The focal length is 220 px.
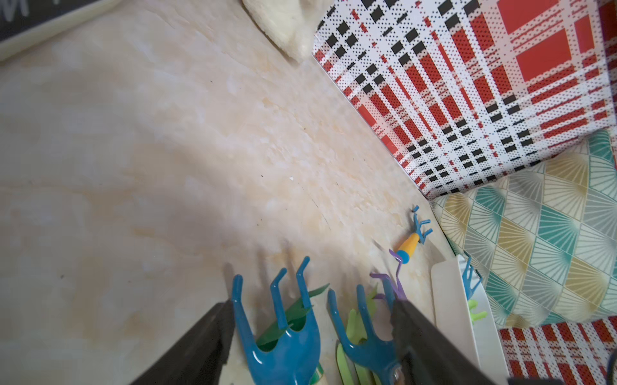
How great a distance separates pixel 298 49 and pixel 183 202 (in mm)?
294

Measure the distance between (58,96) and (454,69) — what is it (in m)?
0.64

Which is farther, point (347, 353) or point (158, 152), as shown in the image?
point (347, 353)

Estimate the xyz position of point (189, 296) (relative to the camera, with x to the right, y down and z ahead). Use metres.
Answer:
(-0.093, 0.075, 0.164)

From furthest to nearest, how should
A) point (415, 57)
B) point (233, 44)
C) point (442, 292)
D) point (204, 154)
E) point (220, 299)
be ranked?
point (415, 57) > point (442, 292) > point (233, 44) > point (204, 154) > point (220, 299)

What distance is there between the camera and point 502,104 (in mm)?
524

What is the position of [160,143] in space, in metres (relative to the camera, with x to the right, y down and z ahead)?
(-0.132, -0.038, 0.190)

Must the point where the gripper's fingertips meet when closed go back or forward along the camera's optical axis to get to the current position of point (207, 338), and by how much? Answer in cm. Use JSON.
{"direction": "back", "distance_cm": 1.9}

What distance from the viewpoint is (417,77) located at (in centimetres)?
52.7

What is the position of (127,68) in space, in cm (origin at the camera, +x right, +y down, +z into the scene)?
(-16.4, -10.1, 19.2)

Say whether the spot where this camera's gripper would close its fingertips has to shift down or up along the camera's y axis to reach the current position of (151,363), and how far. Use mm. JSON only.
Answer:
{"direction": "down", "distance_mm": 53}

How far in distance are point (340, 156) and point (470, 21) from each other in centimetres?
36.9

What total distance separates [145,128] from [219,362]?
18.4cm

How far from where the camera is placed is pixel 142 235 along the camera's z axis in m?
0.16

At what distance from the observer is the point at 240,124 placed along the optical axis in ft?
0.86

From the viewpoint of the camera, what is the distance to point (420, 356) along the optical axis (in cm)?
7.3

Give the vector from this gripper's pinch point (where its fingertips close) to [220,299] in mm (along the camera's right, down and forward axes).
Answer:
(-75, 34, 83)

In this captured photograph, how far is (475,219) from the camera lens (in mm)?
612

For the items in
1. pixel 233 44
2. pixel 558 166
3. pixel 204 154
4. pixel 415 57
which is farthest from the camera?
pixel 558 166

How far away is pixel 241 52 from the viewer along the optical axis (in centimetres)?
31.1

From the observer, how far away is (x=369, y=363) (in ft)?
0.79

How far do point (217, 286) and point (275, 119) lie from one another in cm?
21.6

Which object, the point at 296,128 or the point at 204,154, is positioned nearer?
the point at 204,154

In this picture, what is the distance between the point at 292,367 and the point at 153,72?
280 millimetres

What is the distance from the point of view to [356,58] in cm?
52.7

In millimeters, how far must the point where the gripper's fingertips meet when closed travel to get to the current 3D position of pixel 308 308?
128

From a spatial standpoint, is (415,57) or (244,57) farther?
(415,57)
